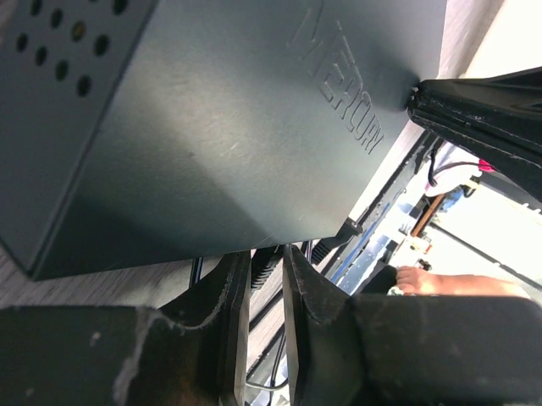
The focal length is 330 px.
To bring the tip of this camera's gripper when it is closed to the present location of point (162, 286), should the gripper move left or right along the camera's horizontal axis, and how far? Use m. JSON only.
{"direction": "left", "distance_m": 0.035}

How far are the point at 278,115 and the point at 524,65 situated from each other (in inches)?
13.78

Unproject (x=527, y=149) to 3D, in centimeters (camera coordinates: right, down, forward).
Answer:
(9.2, -2.0, 11.8)

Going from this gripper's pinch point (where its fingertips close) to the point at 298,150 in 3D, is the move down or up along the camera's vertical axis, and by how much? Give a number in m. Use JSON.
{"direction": "up", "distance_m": 0.032}

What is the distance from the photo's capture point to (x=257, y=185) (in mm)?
78

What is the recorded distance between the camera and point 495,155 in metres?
0.13

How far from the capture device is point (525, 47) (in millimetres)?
297

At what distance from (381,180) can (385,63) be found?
0.844 feet

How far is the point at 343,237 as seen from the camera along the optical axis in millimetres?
230

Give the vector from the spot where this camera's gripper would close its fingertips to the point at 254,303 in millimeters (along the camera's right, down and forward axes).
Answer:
(-8, 47, 71)

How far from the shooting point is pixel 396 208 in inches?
23.02

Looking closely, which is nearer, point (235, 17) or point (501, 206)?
point (235, 17)

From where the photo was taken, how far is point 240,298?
0.08 metres

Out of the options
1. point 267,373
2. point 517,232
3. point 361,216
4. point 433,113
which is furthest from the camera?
point 517,232

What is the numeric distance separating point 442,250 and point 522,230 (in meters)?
0.87

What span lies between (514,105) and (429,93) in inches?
1.19

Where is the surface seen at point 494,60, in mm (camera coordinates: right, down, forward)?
(221, -144, 327)

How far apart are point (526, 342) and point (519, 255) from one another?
444.0 cm

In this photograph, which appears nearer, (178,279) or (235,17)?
(235,17)

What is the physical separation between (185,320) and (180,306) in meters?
0.04

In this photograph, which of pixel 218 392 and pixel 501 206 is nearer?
pixel 218 392

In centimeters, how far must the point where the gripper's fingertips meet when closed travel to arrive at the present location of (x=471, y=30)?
29.1

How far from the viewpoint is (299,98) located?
70mm

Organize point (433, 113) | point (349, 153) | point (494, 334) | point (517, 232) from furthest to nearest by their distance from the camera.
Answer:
1. point (517, 232)
2. point (433, 113)
3. point (349, 153)
4. point (494, 334)

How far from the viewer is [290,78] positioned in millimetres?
63

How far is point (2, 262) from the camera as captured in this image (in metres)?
0.07

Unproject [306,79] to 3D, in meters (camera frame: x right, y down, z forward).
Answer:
(0.007, -0.026, 0.068)
